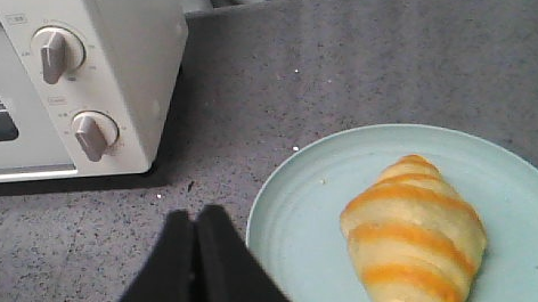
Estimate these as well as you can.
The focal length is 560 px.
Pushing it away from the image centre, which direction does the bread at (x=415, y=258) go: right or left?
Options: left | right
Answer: right
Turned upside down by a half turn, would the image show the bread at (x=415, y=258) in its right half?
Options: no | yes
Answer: no
